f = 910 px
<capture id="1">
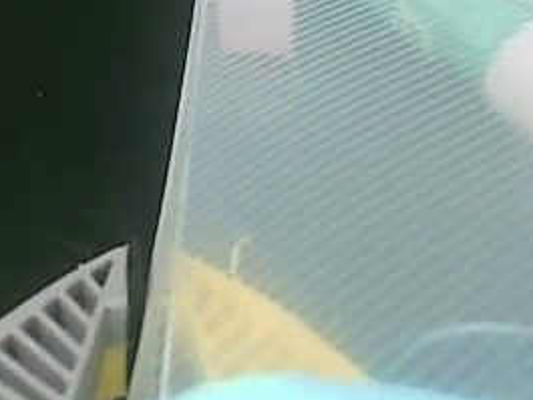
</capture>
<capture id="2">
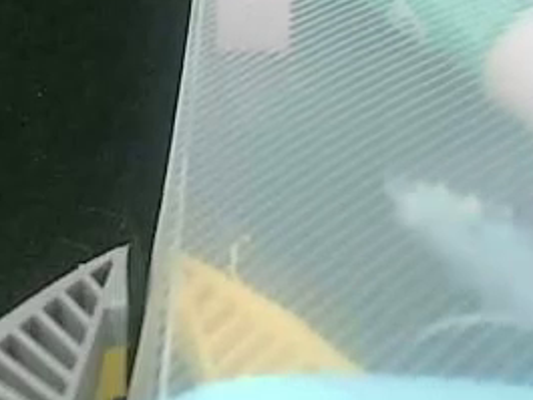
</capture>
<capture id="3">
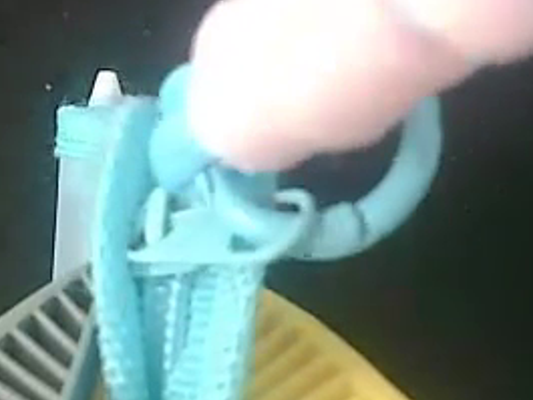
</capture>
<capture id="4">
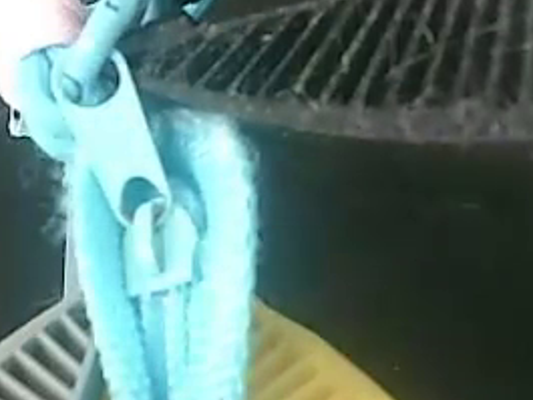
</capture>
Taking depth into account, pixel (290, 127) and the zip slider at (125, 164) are 2.4 centimetres apart.
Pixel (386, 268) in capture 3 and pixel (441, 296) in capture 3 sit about 1.5 centimetres from each other.
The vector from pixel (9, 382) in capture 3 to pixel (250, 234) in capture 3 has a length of 3.4 centimetres.
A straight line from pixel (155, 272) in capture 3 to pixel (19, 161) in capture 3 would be 16.8 centimetres long.
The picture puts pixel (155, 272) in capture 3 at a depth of 11.4 centimetres.
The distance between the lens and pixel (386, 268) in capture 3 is 24.0 centimetres.
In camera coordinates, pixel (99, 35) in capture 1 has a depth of 28.0 centimetres.
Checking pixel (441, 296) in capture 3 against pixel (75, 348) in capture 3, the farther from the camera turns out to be pixel (441, 296) in capture 3.
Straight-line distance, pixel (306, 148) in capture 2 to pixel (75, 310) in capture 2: 12.6 centimetres.
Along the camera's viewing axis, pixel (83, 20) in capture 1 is 28.0 centimetres out.
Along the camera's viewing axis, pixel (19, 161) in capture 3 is 26.9 centimetres out.
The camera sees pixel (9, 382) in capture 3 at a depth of 10.9 centimetres.
